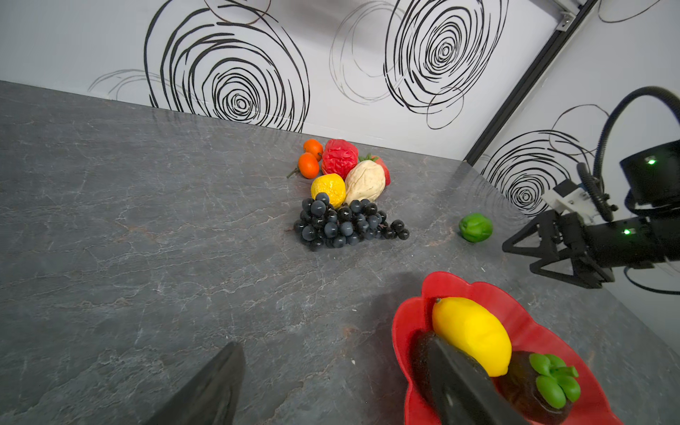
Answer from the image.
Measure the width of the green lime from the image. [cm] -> 5.9 cm.
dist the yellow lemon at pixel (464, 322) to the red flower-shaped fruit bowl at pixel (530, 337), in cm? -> 12.3 cm.
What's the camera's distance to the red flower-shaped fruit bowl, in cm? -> 29.2 cm.
